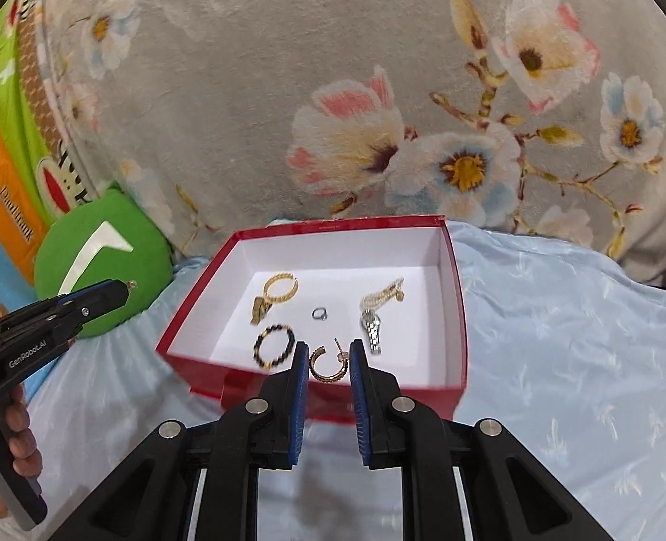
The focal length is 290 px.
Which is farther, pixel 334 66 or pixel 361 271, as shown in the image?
pixel 361 271

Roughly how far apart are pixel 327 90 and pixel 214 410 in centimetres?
42.3

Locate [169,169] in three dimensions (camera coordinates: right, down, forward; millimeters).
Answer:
(-293, -184, 433)

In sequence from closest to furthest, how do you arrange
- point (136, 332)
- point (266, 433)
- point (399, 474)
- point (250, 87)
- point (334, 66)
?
point (266, 433) < point (399, 474) < point (334, 66) < point (250, 87) < point (136, 332)

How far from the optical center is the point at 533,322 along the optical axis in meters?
0.31

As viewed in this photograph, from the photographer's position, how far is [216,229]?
1.714ft

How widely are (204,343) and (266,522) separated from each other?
0.827 ft

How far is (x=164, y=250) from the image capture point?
0.55 m

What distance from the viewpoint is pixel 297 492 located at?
0.688 ft

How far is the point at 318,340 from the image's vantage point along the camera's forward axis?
0.36 meters

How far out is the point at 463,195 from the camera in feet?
1.28

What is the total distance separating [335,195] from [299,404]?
394 millimetres

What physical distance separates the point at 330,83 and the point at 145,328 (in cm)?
50.5

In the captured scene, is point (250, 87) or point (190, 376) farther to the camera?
point (250, 87)

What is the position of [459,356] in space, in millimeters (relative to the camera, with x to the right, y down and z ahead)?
(114, 77, 233)

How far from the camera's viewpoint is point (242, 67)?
301 millimetres

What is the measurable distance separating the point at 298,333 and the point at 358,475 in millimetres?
202

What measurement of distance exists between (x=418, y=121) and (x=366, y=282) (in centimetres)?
24.1

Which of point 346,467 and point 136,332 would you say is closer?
point 346,467

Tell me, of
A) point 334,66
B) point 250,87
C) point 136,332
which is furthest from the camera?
point 136,332

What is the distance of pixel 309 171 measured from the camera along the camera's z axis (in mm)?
416

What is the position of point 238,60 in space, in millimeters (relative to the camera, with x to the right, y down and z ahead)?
(-125, -283, 294)

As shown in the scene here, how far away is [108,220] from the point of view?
1.536 ft
